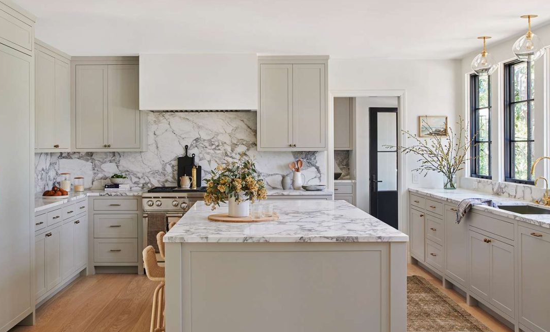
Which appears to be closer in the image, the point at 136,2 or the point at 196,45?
the point at 136,2

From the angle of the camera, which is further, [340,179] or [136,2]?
[340,179]

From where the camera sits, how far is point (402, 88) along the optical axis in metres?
5.55

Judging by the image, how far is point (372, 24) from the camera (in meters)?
4.04

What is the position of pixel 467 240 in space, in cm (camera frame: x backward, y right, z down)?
(-400, 169, 66)

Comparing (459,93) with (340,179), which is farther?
(340,179)

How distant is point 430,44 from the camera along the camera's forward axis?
480 cm

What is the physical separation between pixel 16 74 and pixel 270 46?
2455 millimetres

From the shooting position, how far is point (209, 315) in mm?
2476

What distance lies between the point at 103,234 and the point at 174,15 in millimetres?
2708

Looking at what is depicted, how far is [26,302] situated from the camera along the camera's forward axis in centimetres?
347

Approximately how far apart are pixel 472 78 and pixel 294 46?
219 cm

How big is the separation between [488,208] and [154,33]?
330 cm

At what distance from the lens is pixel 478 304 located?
3.99 meters

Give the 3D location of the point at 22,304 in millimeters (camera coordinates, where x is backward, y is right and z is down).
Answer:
(-3404, -1899, 1043)

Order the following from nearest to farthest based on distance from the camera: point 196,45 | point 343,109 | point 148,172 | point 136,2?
point 136,2 → point 196,45 → point 148,172 → point 343,109

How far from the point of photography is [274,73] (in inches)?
207

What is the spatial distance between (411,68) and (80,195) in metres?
4.12

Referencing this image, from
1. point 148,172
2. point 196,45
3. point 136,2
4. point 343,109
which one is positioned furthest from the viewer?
point 343,109

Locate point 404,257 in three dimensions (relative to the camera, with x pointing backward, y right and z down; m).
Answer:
(-2.47, 0.71, 0.50)

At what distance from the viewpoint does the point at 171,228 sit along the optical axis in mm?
2722

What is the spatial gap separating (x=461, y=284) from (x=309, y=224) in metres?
2.11

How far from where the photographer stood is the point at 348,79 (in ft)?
18.1
